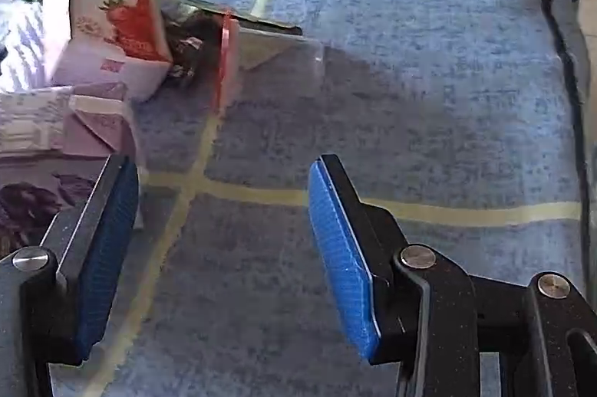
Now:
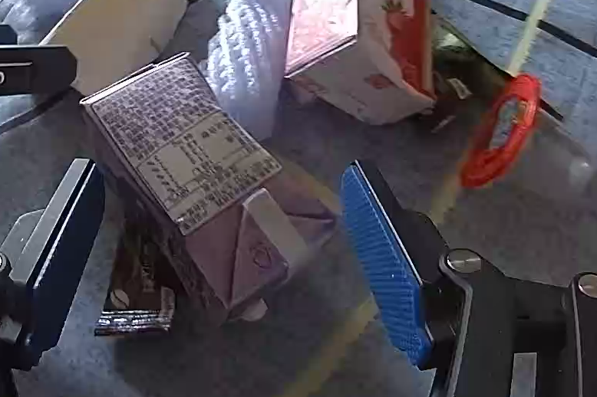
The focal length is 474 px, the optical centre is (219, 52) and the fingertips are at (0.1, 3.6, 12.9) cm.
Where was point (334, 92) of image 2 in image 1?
[96, 87]
